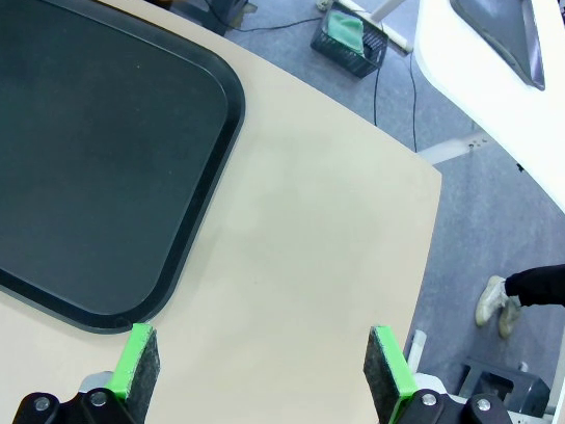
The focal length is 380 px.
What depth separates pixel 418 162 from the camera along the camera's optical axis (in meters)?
0.433

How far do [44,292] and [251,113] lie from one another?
246mm

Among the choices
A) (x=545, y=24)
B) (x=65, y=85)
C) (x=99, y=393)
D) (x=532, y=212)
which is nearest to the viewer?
(x=99, y=393)

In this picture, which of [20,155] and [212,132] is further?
[212,132]

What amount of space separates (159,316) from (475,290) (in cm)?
175.3

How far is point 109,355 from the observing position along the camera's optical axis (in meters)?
0.266

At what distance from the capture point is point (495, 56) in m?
0.576

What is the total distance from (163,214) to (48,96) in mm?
151

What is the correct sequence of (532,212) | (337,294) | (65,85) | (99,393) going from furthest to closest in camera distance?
(532,212) → (337,294) → (65,85) → (99,393)

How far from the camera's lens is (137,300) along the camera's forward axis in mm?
280

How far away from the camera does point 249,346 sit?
0.315 m

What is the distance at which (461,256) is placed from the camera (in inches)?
64.78

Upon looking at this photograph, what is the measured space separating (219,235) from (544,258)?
8.257ft

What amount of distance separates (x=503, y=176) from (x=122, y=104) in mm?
2168

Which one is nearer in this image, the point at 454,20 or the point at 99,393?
the point at 99,393

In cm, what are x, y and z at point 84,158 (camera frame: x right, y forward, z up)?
(-16.4, 27.9, 4.5)

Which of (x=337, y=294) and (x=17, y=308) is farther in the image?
(x=337, y=294)

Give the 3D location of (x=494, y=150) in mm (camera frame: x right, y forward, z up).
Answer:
(1244, 1928, 364)

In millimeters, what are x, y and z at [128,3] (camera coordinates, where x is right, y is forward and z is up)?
(-152, 313, 211)

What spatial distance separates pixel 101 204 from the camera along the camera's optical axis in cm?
27.9

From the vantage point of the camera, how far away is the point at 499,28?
578mm

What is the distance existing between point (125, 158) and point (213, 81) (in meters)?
0.112

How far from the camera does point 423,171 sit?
17.12 inches
